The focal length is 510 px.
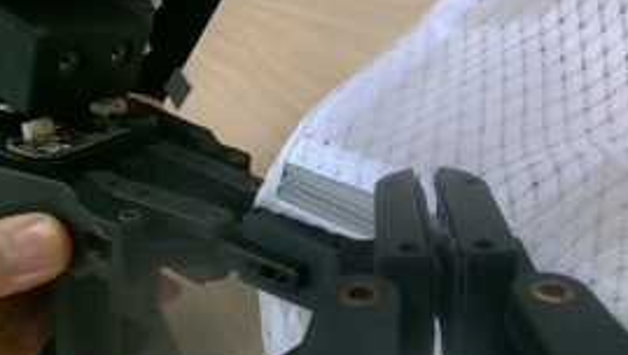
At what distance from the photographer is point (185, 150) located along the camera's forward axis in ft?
0.536

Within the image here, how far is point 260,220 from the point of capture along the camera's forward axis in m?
0.126

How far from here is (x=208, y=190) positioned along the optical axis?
148 millimetres

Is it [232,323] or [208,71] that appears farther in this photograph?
[208,71]

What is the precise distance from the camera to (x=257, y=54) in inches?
13.71

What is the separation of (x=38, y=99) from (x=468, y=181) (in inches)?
4.56

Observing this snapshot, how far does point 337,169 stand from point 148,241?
0.048 meters

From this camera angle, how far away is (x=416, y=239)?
2.93 inches

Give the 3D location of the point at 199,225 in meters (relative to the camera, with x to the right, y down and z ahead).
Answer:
(-0.027, 0.011, 0.125)

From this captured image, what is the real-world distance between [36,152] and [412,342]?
10.6cm

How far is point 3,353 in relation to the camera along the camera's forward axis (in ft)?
0.590

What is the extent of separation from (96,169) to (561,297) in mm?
122

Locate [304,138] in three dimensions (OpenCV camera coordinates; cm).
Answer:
(-0.2, -0.9, 12.6)

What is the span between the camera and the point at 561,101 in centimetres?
15.3

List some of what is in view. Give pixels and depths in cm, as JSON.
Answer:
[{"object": "grey zipper strip", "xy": [325, 197], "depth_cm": 10.9}]

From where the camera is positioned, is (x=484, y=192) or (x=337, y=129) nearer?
(x=484, y=192)

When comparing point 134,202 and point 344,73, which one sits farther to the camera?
point 344,73

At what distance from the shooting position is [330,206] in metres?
0.109
